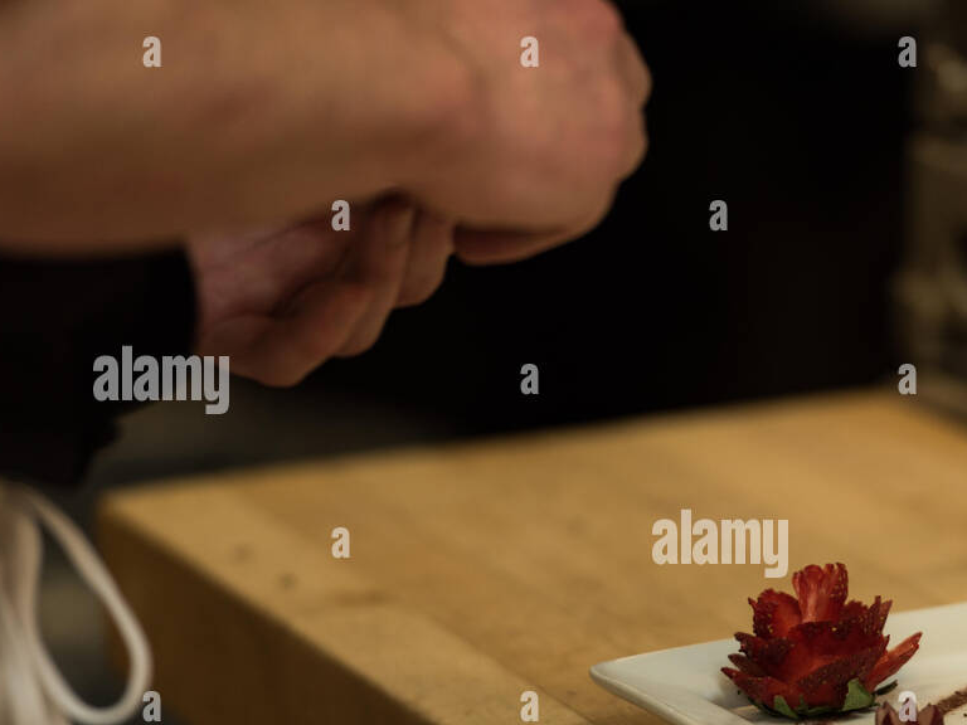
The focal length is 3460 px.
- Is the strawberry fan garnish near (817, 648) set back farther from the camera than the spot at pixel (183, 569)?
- nope
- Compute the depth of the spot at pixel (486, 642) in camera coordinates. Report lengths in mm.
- Close to 1211 millimetres.
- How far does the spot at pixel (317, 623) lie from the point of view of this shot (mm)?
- I'd estimate 1248 millimetres.
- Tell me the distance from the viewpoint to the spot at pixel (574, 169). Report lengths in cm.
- About 104.6 centimetres.
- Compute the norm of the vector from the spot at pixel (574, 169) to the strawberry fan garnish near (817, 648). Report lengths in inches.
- The distance is about 6.4 inches.
